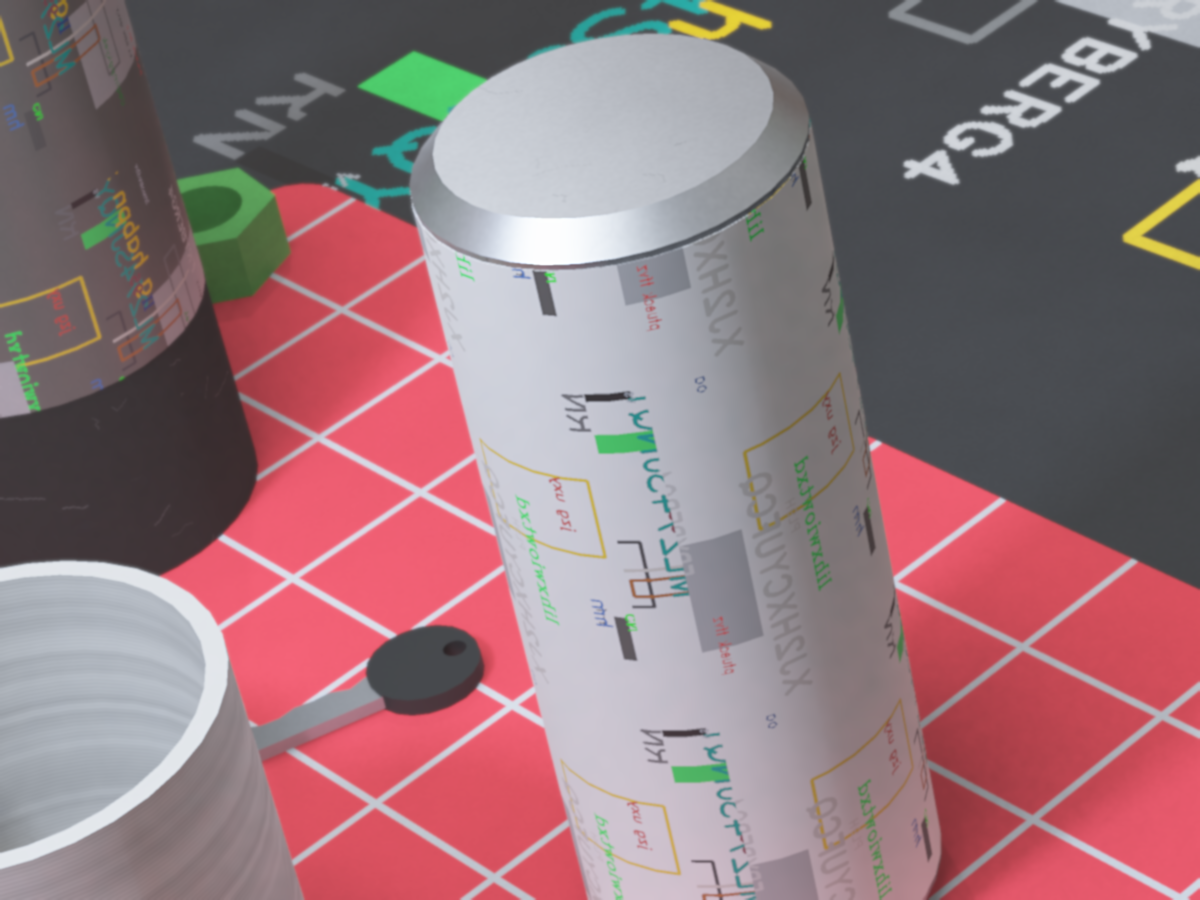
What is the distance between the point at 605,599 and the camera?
52.7cm

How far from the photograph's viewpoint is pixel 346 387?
0.720 m

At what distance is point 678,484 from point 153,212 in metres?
0.173

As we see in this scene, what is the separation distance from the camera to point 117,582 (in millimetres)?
546

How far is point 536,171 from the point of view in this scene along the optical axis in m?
0.506

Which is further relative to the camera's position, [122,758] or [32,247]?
[32,247]

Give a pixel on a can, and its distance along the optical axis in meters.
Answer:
(680, 472), 0.513 meters

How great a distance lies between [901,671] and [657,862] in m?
0.044

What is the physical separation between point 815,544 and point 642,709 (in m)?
0.034

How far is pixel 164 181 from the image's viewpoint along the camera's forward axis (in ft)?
2.173

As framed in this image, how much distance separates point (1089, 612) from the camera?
2.058 ft

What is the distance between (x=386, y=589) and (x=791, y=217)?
0.595 ft

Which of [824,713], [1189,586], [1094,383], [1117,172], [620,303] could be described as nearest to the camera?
[620,303]

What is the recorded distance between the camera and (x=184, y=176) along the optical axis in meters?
0.795

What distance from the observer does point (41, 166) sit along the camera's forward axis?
636 mm

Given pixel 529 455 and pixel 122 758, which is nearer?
pixel 529 455

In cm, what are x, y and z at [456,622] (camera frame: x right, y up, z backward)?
(-2.4, -2.9, -65.6)

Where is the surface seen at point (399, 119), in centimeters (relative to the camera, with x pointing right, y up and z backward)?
(-4.0, 6.7, -79.8)
